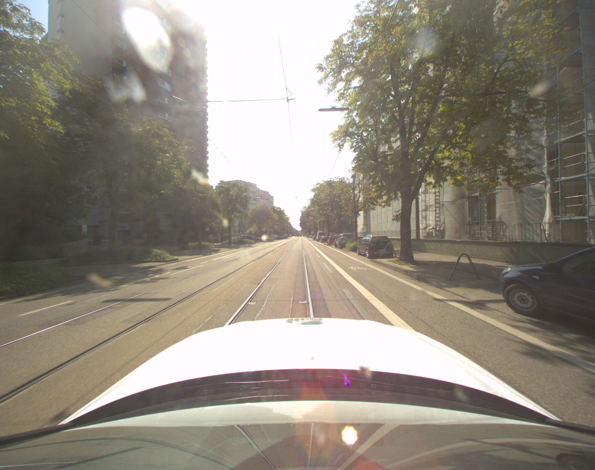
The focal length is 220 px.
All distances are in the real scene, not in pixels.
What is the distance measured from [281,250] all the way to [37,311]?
16.8 m

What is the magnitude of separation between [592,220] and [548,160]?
393 cm

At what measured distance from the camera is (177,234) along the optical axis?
135ft

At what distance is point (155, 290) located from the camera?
250 inches

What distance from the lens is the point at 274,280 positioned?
7547 millimetres

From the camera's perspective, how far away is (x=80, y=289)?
6878 millimetres

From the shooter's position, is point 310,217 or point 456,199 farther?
point 310,217

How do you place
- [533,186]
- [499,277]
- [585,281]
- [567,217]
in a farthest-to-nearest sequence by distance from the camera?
[533,186] → [567,217] → [499,277] → [585,281]

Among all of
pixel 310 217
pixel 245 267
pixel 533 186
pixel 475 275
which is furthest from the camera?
pixel 310 217

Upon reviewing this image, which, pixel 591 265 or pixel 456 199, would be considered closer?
pixel 591 265

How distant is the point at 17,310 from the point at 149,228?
3718 centimetres

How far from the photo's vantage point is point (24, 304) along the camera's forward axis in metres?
5.49

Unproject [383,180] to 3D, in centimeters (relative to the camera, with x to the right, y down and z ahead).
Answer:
(443, -285, 1210)

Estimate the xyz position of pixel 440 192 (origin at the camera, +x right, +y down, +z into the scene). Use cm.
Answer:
(1186, -346, 1899)

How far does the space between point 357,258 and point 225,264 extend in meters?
7.90

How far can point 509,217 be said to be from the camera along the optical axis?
47.5 feet

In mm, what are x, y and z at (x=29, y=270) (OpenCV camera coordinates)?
(-8989, 1189, 7337)

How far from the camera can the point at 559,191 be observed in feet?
37.8

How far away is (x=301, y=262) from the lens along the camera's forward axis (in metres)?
12.1

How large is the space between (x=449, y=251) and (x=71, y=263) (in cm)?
2222

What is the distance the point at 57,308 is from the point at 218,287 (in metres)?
3.38

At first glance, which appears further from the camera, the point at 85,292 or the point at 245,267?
the point at 245,267

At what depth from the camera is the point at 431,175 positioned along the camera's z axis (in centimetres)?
1272
